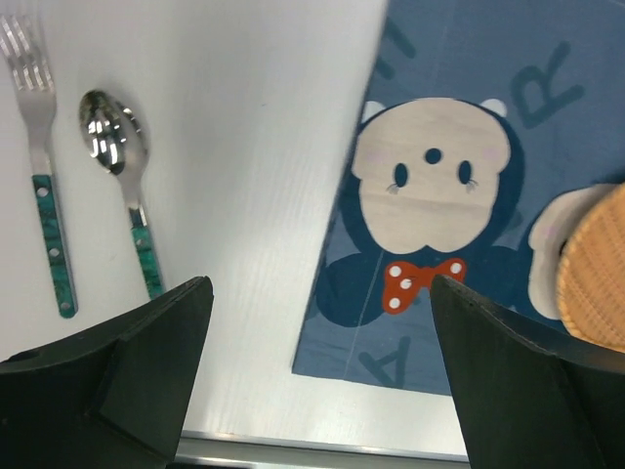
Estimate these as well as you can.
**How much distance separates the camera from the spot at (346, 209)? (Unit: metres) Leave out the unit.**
0.310

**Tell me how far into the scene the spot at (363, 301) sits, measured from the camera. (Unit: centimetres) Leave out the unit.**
33.7

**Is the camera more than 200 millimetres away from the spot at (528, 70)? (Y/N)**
Y

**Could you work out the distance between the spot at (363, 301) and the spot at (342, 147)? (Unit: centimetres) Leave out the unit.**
13.5

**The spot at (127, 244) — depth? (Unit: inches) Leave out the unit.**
11.8

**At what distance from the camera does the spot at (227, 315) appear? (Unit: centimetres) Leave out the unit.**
32.6

